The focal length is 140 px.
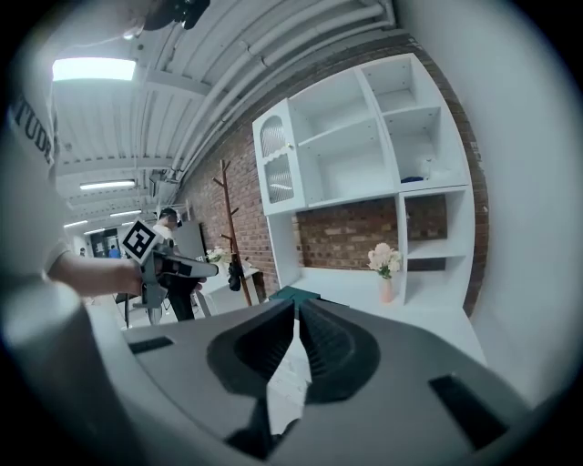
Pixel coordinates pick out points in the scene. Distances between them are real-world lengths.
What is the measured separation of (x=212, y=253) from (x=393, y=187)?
1.449 meters

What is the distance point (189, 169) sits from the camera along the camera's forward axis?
230.6cm

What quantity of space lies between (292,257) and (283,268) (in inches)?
5.00

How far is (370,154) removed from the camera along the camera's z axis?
2.127ft

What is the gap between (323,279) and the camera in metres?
0.938

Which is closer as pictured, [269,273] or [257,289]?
[269,273]

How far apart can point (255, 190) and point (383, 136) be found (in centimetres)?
115.6

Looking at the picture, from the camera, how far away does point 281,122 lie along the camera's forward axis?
2.110 feet

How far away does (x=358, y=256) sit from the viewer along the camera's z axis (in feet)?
2.845

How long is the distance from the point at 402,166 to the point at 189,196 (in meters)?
3.479

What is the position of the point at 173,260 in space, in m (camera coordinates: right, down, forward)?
(-0.224, 0.052, 0.203)

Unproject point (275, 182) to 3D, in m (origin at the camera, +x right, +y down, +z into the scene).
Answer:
(-0.111, -0.283, 0.748)

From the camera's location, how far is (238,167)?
1.415 meters

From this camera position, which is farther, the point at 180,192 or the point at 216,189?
the point at 180,192

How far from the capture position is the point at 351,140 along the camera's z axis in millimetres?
612

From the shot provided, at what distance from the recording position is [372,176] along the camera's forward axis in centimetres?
67.0

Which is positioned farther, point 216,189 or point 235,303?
point 216,189
